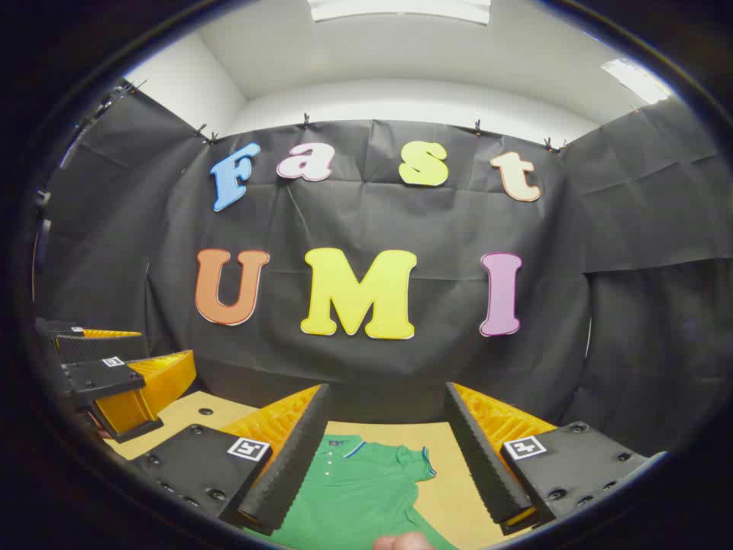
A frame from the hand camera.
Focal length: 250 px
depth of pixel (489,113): 97.4 cm
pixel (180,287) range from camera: 76.3 cm
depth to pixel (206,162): 87.8 cm
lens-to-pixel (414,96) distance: 101.9 cm
